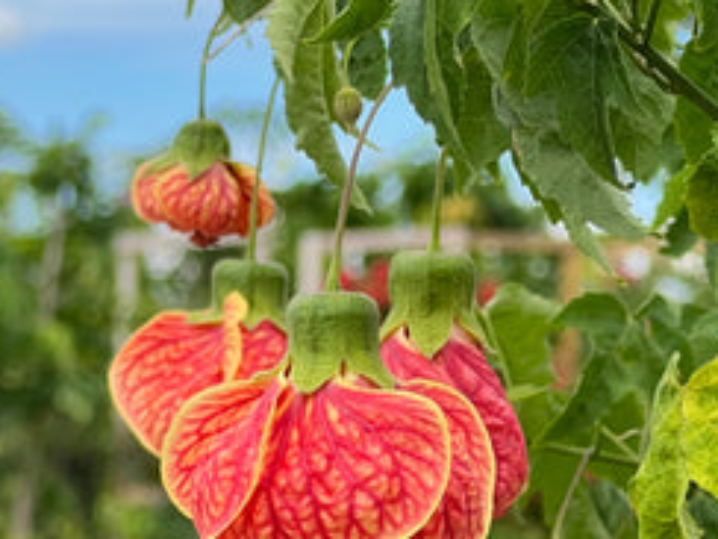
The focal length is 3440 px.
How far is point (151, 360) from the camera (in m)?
0.61
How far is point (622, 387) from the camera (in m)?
0.72
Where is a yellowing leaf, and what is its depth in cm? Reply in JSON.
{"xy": [675, 519], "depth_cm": 57.0}
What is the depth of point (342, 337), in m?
0.56
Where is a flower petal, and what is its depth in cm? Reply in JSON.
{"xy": [336, 478], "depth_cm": 53.8}
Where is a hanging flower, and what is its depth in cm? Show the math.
Position in the image: (331, 460)
Endpoints: (166, 446), (492, 472)
Apparent size = √((492 − 166)² + (472 − 446)²) = 327 px
True size ≈ 5.2 cm
Distance from the camera = focal length × true size / apparent size = 3440 × 5.2 / 327 = 54.7 cm
